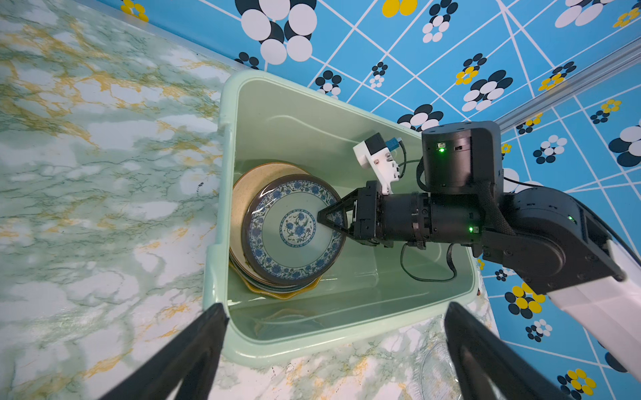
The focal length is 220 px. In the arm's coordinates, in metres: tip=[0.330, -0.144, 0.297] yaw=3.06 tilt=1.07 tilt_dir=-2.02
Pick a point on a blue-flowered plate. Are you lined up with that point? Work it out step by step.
Blue-flowered plate: at (292, 247)
Where the gripper would land if it went straight down: (215, 316)
Error right in the picture: about 0.084 m
Error up in the picture: about 0.089 m
Picture right, in the arm's axes = (cos(yaw), sin(yaw)) = (cos(3.06), sin(3.06)) = (-0.997, 0.082)
Picture up, in the arm's axes = (-sin(yaw), cos(yaw)) = (-0.082, -0.997)
Move = error right * picture right + error up * picture up = 0.084 * (-0.997, 0.082) + 0.089 * (-0.082, -0.997) = (-0.091, -0.082) m
Goal = tip + move = (0.330, -0.144) + (-0.091, -0.082) = (0.239, -0.226) m
Length of the move = sqrt((-0.091)^2 + (-0.082)^2) = 0.122 m
Lined up (within 0.02 m)? 0.122 >= 0.02, so no
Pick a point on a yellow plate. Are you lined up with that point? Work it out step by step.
Yellow plate: at (285, 296)
Where the gripper would land if it went straight down: (215, 316)
Error right in the picture: about 0.086 m
Error up in the picture: about 0.025 m
Picture right, in the arm's axes = (cos(yaw), sin(yaw)) = (cos(3.06), sin(3.06)) = (-0.997, 0.082)
Picture up, in the arm's axes = (-sin(yaw), cos(yaw)) = (-0.082, -0.997)
Move = error right * picture right + error up * picture up = 0.086 * (-0.997, 0.082) + 0.025 * (-0.082, -0.997) = (-0.088, -0.018) m
Goal = tip + move = (0.330, -0.144) + (-0.088, -0.018) = (0.242, -0.162) m
Length of the move = sqrt((-0.088)^2 + (-0.018)^2) = 0.090 m
Lined up (within 0.02 m)? 0.090 >= 0.02, so no
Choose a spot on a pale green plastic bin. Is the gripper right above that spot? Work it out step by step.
Pale green plastic bin: at (281, 122)
Where the gripper would land if it went straight down: (215, 316)
Error right in the picture: about 0.010 m
Error up in the picture: about 0.216 m
Picture right, in the arm's axes = (cos(yaw), sin(yaw)) = (cos(3.06), sin(3.06)) = (-0.997, 0.082)
Picture up, in the arm's axes = (-sin(yaw), cos(yaw)) = (-0.082, -0.997)
Move = error right * picture right + error up * picture up = 0.010 * (-0.997, 0.082) + 0.216 * (-0.082, -0.997) = (-0.028, -0.215) m
Goal = tip + move = (0.330, -0.144) + (-0.028, -0.215) = (0.302, -0.359) m
Length of the move = sqrt((-0.028)^2 + (-0.215)^2) = 0.217 m
Lined up (within 0.02 m)? 0.217 >= 0.02, so no
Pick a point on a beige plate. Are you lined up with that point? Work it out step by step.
Beige plate: at (261, 175)
Where the gripper would land if it went straight down: (215, 316)
Error right in the picture: about 0.014 m
Error up in the picture: about 0.179 m
Picture right, in the arm's axes = (cos(yaw), sin(yaw)) = (cos(3.06), sin(3.06)) = (-0.997, 0.082)
Picture up, in the arm's axes = (-sin(yaw), cos(yaw)) = (-0.082, -0.997)
Move = error right * picture right + error up * picture up = 0.014 * (-0.997, 0.082) + 0.179 * (-0.082, -0.997) = (-0.029, -0.177) m
Goal = tip + move = (0.330, -0.144) + (-0.029, -0.177) = (0.301, -0.321) m
Length of the move = sqrt((-0.029)^2 + (-0.177)^2) = 0.179 m
Lined up (within 0.02 m)? 0.179 >= 0.02, so no
